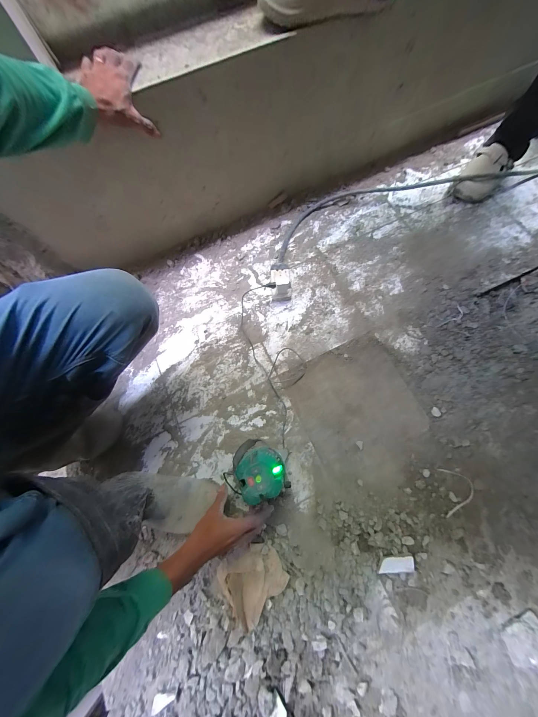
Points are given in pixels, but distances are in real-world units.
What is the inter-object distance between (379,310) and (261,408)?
0.453 m

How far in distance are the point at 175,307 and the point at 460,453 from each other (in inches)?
35.03

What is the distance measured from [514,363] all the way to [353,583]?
27.02 inches

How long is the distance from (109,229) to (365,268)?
79.0cm

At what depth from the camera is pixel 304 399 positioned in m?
0.639

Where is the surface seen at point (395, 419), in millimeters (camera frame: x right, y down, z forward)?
(331, 161, 621)

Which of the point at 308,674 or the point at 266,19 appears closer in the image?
the point at 308,674

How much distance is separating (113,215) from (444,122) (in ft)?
4.104

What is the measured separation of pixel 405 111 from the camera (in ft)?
2.639

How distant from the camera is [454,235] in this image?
2.624 ft

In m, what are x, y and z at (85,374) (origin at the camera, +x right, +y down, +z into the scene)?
(-0.287, 0.025, 0.370)

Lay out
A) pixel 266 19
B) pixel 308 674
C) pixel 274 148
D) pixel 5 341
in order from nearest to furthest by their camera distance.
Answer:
pixel 5 341
pixel 308 674
pixel 266 19
pixel 274 148

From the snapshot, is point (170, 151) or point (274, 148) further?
point (274, 148)

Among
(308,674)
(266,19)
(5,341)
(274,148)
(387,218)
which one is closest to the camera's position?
(5,341)

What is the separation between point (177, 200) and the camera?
0.724 m

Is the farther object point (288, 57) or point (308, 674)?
point (288, 57)

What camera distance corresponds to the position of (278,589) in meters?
0.508

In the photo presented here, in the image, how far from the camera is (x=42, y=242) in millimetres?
665

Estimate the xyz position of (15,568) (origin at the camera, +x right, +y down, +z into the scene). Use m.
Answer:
(-0.187, 0.154, 0.174)

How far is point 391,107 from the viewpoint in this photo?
76.9 cm

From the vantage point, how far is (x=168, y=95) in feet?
1.693

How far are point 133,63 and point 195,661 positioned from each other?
4.101 ft

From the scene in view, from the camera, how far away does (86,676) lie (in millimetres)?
292
